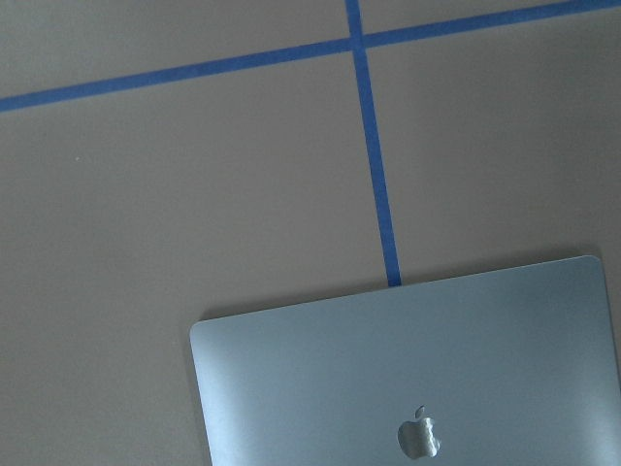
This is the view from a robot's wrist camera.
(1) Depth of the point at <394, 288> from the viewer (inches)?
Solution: 13.7 inches.
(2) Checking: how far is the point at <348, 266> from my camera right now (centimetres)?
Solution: 35.1 centimetres.
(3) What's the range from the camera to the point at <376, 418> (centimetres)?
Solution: 33.9 centimetres.
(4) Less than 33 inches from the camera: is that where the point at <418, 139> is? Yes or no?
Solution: Yes.
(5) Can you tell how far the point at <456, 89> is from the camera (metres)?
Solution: 0.348 metres.
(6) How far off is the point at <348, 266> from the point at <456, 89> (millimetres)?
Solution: 160 millimetres.
